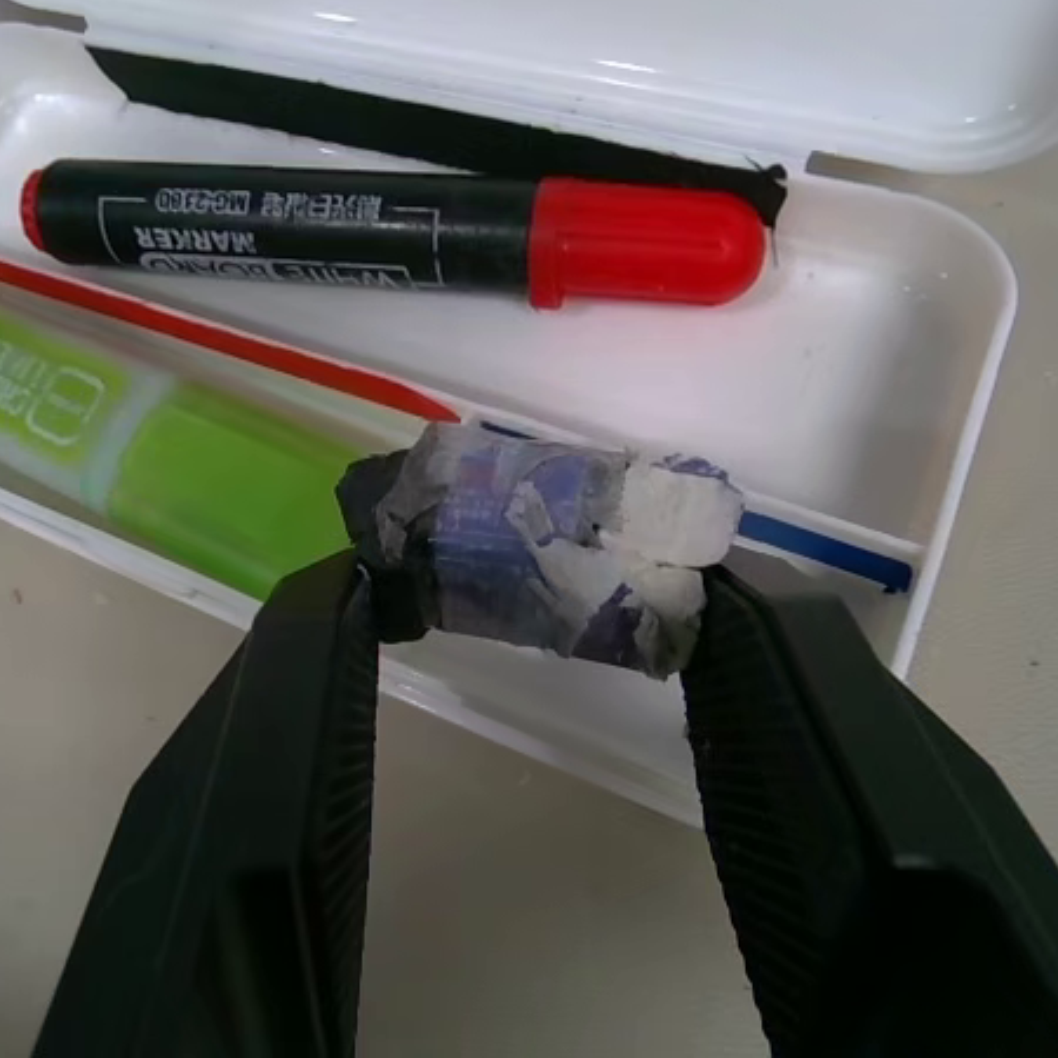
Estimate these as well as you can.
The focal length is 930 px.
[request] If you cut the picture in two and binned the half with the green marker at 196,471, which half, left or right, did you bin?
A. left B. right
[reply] A
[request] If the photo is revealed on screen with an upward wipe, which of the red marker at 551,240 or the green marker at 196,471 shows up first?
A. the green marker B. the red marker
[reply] A
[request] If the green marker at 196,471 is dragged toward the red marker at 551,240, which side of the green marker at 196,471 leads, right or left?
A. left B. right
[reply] B
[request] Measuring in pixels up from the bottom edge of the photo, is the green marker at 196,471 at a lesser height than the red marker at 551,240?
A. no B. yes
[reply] B
